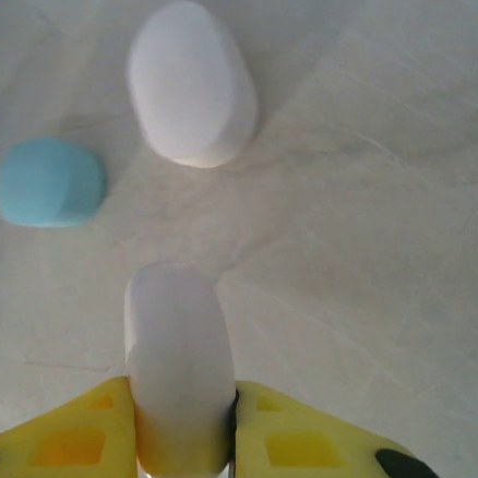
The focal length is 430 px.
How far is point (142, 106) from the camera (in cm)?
15.8
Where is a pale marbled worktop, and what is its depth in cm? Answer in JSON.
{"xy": [402, 200], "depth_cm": 12.9}
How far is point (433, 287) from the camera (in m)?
0.123
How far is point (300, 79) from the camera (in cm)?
14.9
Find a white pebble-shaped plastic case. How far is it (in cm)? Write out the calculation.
Location: (176, 342)
Edges: (129, 381), (232, 368)
Span in pixels = sqrt((232 - 129)^2 + (381 - 368)^2) = 104 px
Actual span ≈ 1.9 cm
Depth = focal length * actual span / span in pixels = 430 * 1.9 / 104 = 7.9 cm
